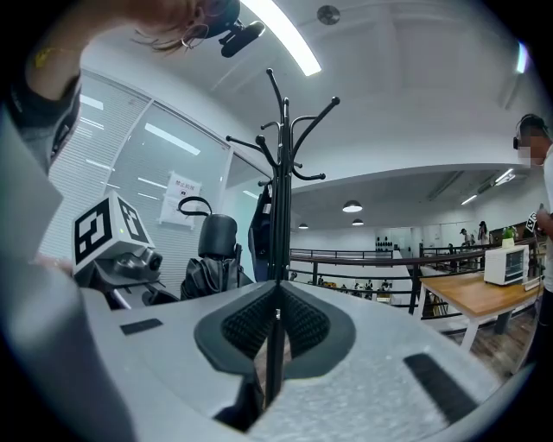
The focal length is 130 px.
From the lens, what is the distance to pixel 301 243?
18.482 ft

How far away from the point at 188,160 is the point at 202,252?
4.858 feet

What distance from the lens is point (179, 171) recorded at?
1063 millimetres

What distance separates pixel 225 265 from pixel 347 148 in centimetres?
240.4

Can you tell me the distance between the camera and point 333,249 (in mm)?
5420

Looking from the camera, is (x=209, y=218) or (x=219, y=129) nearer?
(x=209, y=218)

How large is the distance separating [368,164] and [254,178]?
181.2cm

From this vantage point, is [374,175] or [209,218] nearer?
[209,218]

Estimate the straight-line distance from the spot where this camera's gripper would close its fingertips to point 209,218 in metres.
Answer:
0.092

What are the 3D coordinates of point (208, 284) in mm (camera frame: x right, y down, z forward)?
(-56, 53, 90)

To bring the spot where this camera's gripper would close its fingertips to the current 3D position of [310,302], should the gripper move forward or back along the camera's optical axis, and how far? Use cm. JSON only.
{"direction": "back", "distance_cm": 3.7}

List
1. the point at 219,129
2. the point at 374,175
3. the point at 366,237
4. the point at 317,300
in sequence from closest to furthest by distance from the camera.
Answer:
the point at 317,300
the point at 219,129
the point at 374,175
the point at 366,237

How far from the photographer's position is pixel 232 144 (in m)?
1.605

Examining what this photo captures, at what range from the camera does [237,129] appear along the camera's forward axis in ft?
5.493

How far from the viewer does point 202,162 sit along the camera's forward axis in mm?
1274

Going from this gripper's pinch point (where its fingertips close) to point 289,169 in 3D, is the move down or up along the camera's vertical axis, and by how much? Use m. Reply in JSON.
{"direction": "up", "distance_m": 0.189}

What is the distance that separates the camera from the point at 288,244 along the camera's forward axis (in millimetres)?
317

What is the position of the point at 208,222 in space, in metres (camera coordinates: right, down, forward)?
(-0.078, 0.005, 0.135)

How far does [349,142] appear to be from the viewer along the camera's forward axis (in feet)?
6.006

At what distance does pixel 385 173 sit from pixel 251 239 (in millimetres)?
2076

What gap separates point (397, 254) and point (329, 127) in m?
6.117

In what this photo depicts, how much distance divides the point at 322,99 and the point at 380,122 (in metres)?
1.030

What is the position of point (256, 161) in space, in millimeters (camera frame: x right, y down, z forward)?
(-363, -906, 1993)

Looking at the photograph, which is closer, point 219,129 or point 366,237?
point 219,129

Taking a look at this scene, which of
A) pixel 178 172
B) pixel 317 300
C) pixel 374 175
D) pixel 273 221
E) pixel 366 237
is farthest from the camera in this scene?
pixel 366 237

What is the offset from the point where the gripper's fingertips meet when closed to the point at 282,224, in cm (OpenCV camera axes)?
(1.8, -3.5, 22.4)

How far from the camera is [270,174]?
2.289m
